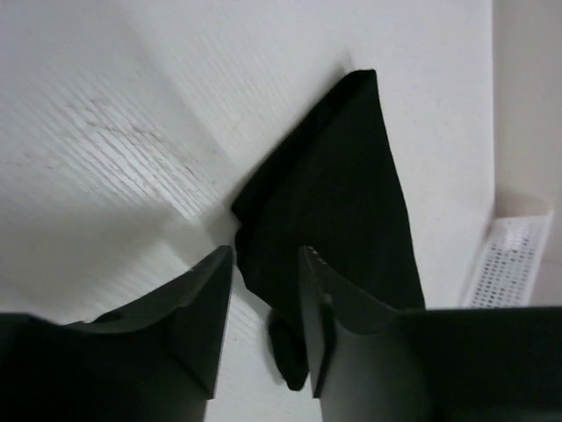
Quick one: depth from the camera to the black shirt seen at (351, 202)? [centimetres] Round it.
26 cm
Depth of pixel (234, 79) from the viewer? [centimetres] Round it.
17 cm
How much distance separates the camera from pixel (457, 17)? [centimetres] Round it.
38 cm
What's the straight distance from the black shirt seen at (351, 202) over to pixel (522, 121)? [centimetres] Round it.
54 cm
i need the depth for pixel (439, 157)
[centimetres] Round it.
43 cm
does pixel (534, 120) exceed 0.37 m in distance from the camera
Yes
